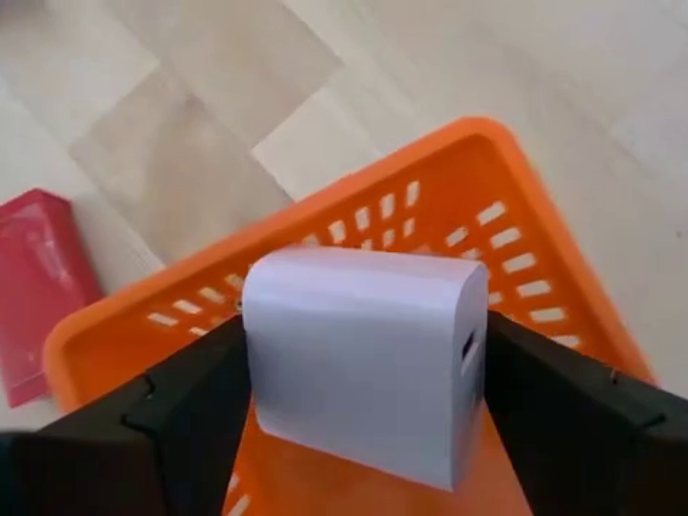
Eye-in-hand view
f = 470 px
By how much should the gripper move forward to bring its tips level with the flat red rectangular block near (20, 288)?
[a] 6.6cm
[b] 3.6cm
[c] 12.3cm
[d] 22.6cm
b

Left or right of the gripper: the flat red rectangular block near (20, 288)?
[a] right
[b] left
b

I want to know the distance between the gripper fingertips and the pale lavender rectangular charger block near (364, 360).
2.1cm

